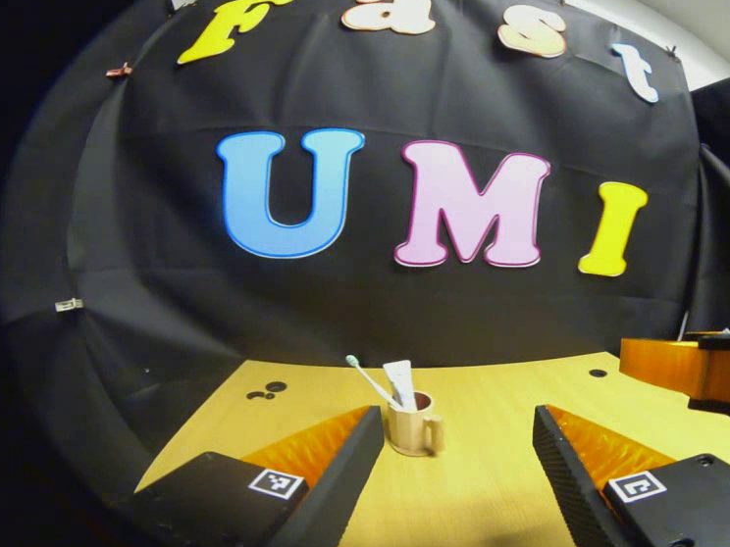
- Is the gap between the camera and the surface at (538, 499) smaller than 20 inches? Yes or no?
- yes
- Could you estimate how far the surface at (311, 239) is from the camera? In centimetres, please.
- ~68.1 centimetres
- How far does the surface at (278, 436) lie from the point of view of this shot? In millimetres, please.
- ~509 millimetres
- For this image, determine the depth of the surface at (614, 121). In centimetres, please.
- ~56.3 centimetres
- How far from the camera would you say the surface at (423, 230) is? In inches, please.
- ~26.8 inches
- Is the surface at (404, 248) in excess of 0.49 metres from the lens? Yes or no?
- yes
